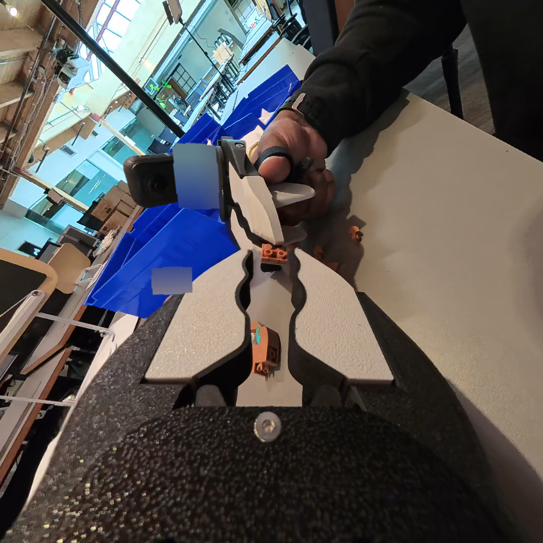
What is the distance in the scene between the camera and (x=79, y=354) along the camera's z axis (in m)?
1.56

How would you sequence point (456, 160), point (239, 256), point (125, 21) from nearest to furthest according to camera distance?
point (239, 256) → point (456, 160) → point (125, 21)

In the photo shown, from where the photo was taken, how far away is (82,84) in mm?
4827

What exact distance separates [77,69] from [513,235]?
271.23 inches

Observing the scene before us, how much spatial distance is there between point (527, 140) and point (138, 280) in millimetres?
465

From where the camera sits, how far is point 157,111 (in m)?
1.27

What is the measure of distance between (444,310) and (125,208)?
2.95m

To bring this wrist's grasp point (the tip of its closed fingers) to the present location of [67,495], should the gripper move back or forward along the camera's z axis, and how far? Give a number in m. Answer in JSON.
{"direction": "back", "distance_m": 0.101}

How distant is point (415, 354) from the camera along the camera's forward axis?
6.9cm

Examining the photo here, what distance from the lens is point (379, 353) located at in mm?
69

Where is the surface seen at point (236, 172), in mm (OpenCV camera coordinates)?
(-26, -74, 170)

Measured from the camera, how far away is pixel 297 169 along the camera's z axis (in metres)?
0.19

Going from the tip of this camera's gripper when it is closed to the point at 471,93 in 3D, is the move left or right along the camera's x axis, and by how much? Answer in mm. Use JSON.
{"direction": "right", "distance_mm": 1056}

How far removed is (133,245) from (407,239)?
1.807 ft

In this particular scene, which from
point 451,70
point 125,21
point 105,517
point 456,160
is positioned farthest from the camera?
point 125,21

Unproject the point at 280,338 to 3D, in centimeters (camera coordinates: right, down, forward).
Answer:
(0.8, 6.4, 21.5)

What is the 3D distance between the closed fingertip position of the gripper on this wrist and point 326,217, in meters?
0.15

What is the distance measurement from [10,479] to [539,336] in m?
2.07

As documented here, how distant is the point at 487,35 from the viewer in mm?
176

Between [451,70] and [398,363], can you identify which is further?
[451,70]

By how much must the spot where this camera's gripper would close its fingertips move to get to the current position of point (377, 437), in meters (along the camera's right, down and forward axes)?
(0.023, 0.046, -0.095)

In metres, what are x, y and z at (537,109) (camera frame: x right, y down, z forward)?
(0.190, -0.115, 0.162)

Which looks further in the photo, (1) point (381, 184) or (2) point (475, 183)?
(1) point (381, 184)

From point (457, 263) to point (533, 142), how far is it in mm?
120

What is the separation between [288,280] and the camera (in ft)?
0.82

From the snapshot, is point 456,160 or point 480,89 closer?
point 456,160

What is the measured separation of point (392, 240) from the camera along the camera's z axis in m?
0.19
